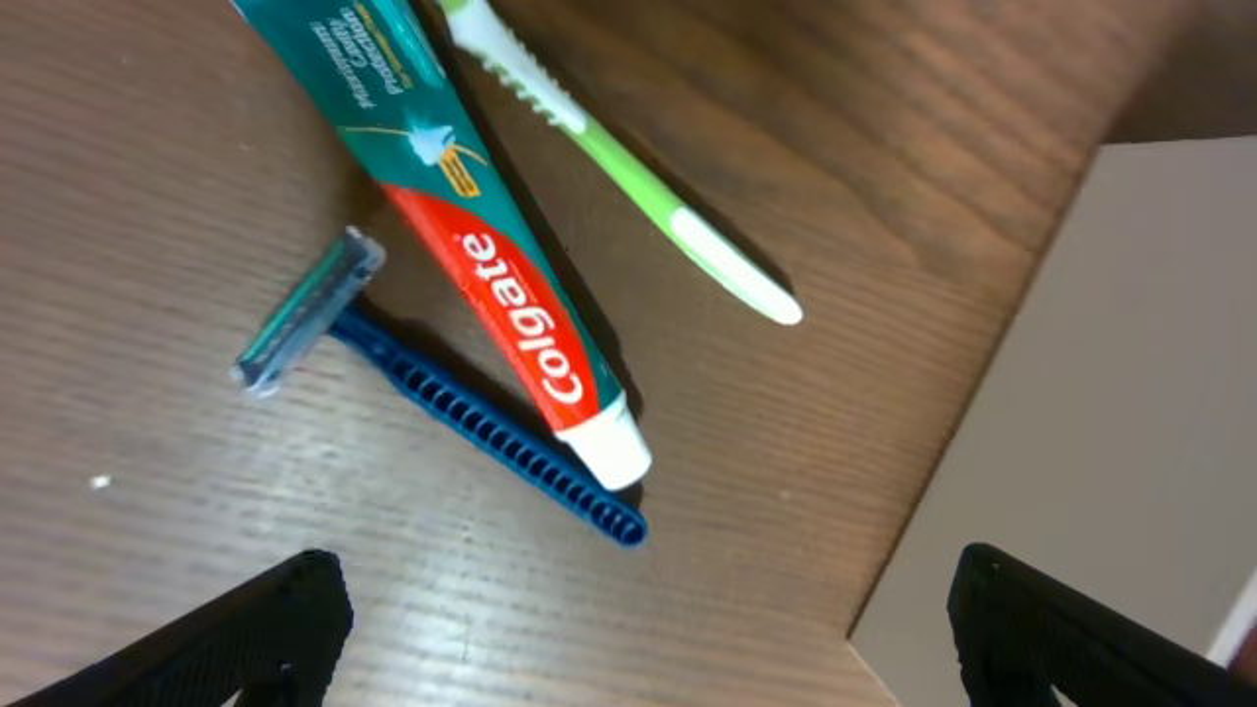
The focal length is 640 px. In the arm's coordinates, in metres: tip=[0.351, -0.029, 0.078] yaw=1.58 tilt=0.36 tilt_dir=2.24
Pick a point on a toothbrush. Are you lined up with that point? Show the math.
Toothbrush: at (486, 40)
Where the gripper would land: (551, 425)
Gap right in the picture ≈ -0.012 m
Gap up in the picture ≈ 0.090 m
Picture right, in the arm's axes = (cos(yaw), sin(yaw)) = (cos(1.58), sin(1.58)) = (-0.009, 1.000)
Picture up, in the arm's axes = (-sin(yaw), cos(yaw)) = (-1.000, -0.009)
Move = gap right × picture right + gap up × picture up = -0.012 × (-0.009, 1.000) + 0.090 × (-1.000, -0.009) = (-0.090, -0.013) m
New position = tip + move = (0.351, -0.029) + (-0.090, -0.013) = (0.261, -0.042) m
Length of the move = √((-0.090)² + (-0.013)²) = 0.091 m
Lined up (within 0.02 m)? 0.091 ≥ 0.02, so no
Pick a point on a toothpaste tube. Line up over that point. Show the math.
Toothpaste tube: at (350, 46)
Where the gripper would land: (551, 425)
Gap right in the picture ≈ -0.040 m
Gap up in the picture ≈ 0.086 m
Picture right, in the arm's axes = (cos(yaw), sin(yaw)) = (cos(1.58), sin(1.58)) = (-0.009, 1.000)
Picture up, in the arm's axes = (-sin(yaw), cos(yaw)) = (-1.000, -0.009)
Move = gap right × picture right + gap up × picture up = -0.040 × (-0.009, 1.000) + 0.086 × (-1.000, -0.009) = (-0.086, -0.041) m
New position = tip + move = (0.351, -0.029) + (-0.086, -0.041) = (0.265, -0.070) m
Length of the move = √((-0.086)² + (-0.041)²) = 0.095 m
Already lined up (within 0.02 m)? 0.095 ≥ 0.02, so no
